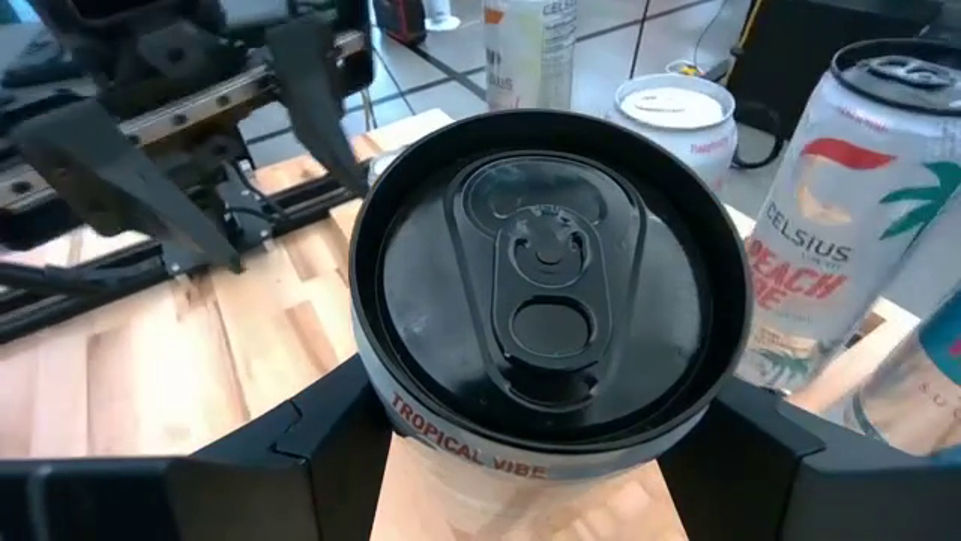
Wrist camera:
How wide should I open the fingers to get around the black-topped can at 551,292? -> Something like 0.061 metres.
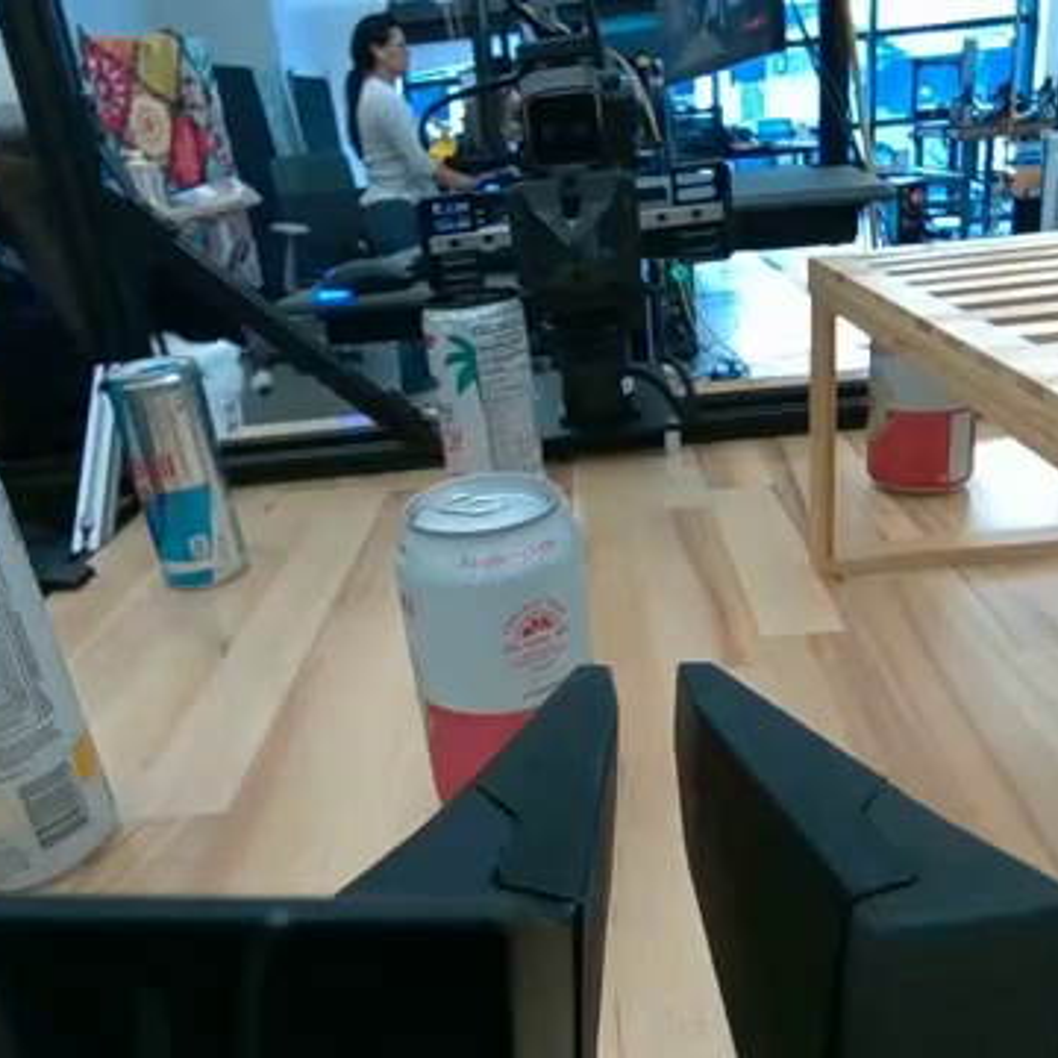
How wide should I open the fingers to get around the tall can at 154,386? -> Something like 0.049 metres.
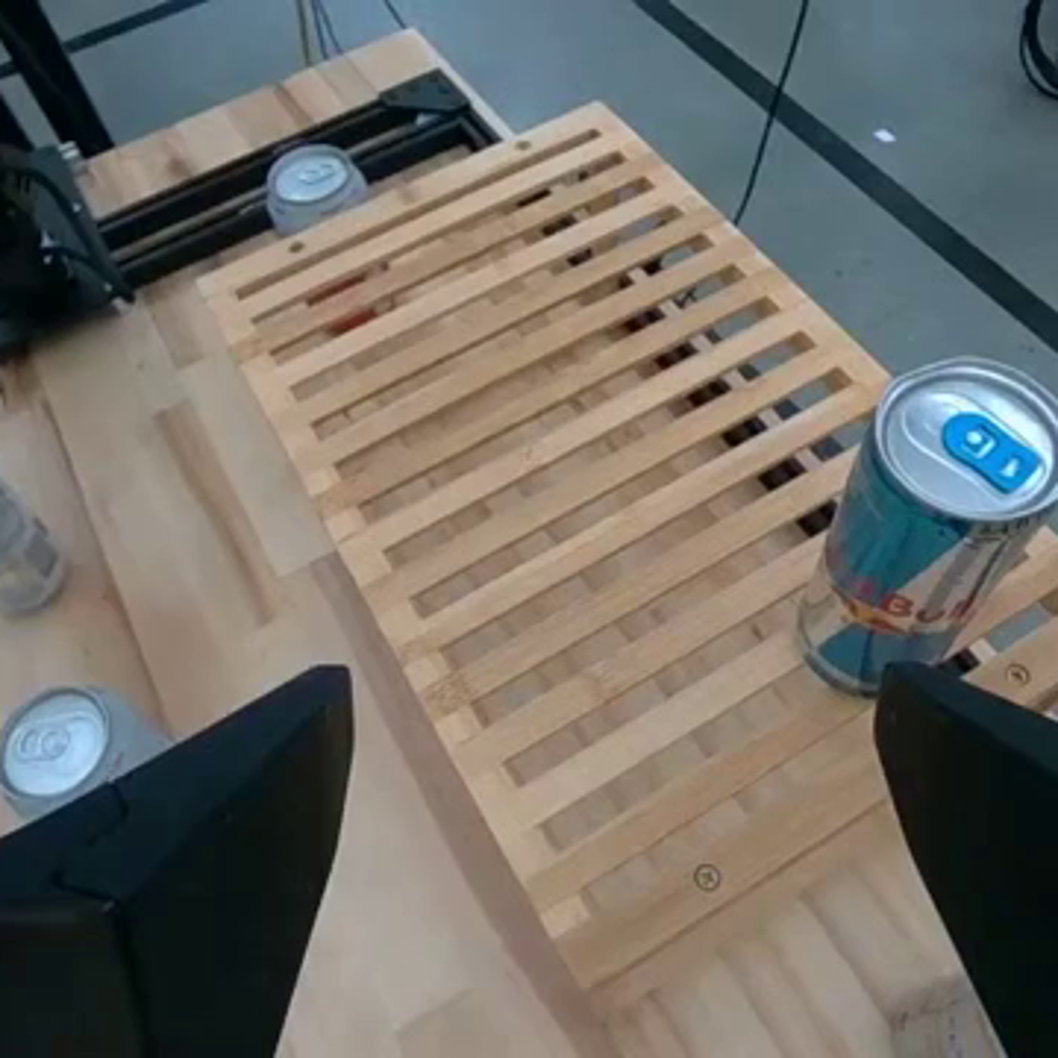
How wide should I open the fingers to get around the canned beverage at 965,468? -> Something like 0.049 metres.
